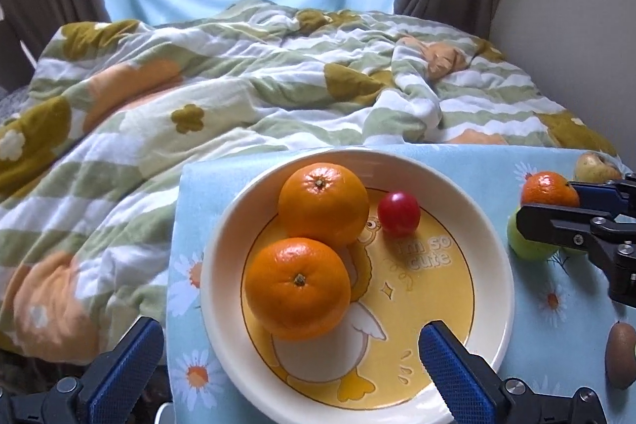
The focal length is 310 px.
I'd like to know the width of the mandarin at x=296, y=280.
A) 24.4 centimeters B) 2.6 centimeters C) 11.6 centimeters D) 5.5 centimeters
=> D
Determine whether the red cherry tomato or the cream plate is closer to the camera.
A) the red cherry tomato B) the cream plate
=> B
How long would a straight line from the cream plate at x=356, y=385 to the red cherry tomato at x=397, y=211 be?
A) 11.6 centimeters B) 23.8 centimeters
=> A
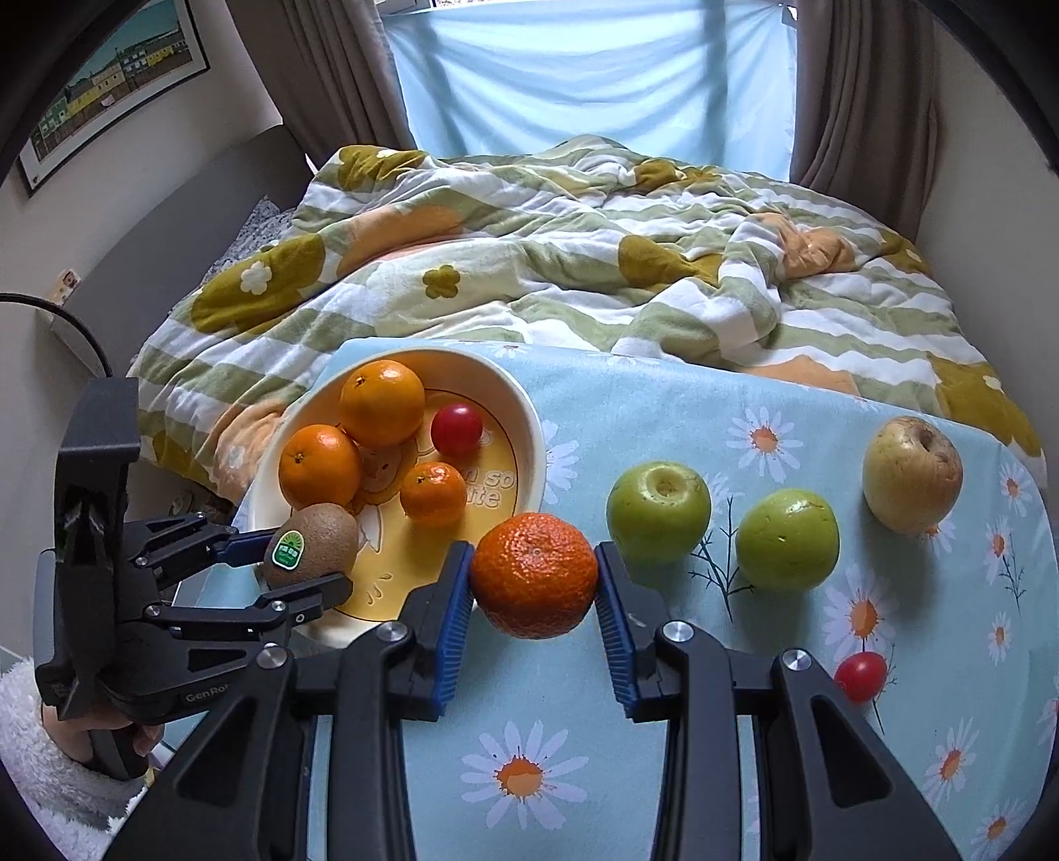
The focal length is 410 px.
I'd like to know the width of the cherry tomato at x=457, y=426.
A) 4.7 centimeters B) 3.1 centimeters
=> B
Determine whether the cherry tomato at x=457, y=426 or the bright orange mandarin at x=535, y=572 is closer to the camera.
A) the cherry tomato B) the bright orange mandarin
=> B
How long would a straight line from the bright orange mandarin at x=535, y=572 to the cherry tomato at x=457, y=426 be?
A) 9.3 centimeters B) 14.8 centimeters
=> B
